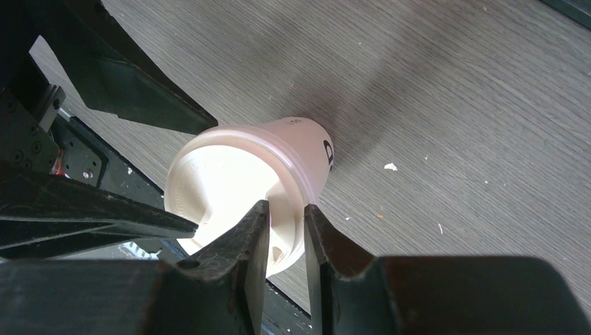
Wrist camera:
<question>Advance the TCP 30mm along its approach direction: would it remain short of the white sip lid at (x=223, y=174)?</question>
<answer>no</answer>
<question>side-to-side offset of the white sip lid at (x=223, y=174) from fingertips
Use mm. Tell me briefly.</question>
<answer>Approximately 31mm to the left.</answer>
